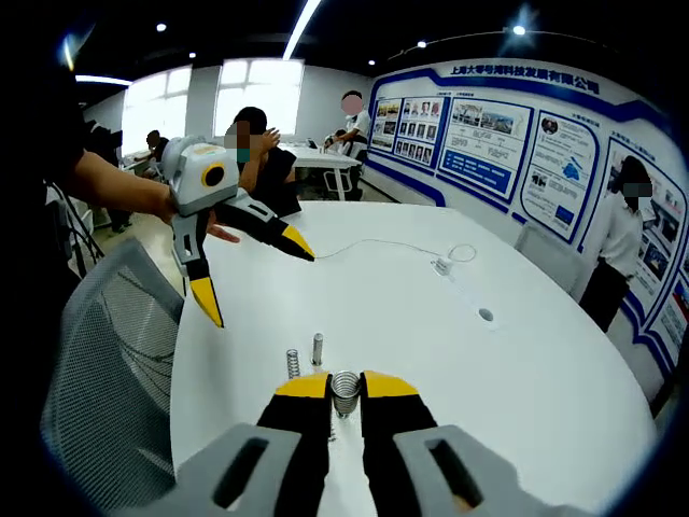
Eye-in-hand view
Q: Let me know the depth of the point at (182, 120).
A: 279.4 cm.
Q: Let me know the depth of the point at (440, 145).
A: 250.4 cm.
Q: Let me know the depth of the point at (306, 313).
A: 37.7 cm.
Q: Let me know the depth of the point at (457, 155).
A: 229.5 cm.
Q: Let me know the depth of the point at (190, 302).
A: 34.2 cm.
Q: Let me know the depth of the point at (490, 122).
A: 170.6 cm.
